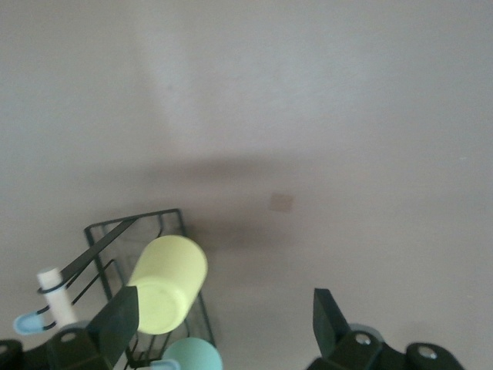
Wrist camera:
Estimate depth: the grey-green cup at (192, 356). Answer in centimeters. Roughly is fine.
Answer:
Close to 33 cm.
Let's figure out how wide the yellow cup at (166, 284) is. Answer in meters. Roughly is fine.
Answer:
I'd put it at 0.07 m.
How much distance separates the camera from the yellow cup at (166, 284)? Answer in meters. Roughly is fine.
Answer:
The depth is 0.26 m.
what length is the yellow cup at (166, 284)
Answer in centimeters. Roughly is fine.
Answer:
Somewhere around 10 cm.
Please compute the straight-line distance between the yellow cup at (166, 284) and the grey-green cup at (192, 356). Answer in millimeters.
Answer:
That's roughly 131 mm.
